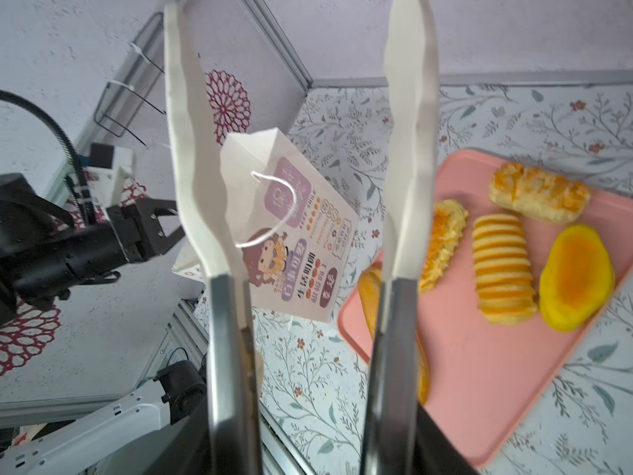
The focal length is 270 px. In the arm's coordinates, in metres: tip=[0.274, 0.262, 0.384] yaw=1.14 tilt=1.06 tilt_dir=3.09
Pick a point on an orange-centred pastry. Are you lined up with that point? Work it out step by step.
Orange-centred pastry: pixel (528, 190)
Where the gripper would land if lowered vertically: (307, 382)
Offset right in the image ≈ 0.147 m
Offset up in the image ≈ 0.213 m
Image right, in the arm's axes = (cos(yaw), sin(yaw)) = (cos(1.14), sin(1.14)) = (0.418, 0.909)
Image up, in the arm's axes = (-sin(yaw), cos(yaw)) = (-0.909, 0.418)
Move = offset right * image right + offset up * image up = 0.147 * (0.418, 0.909) + 0.213 * (-0.909, 0.418) = (-0.132, 0.223) m
Goal = tip + move = (0.274, 0.262) + (-0.132, 0.223) = (0.142, 0.485) m
Distance to move = sqrt((-0.132)^2 + 0.223^2) = 0.259 m
Lined up (within 0.02 m)? 0.259 >= 0.02, so no
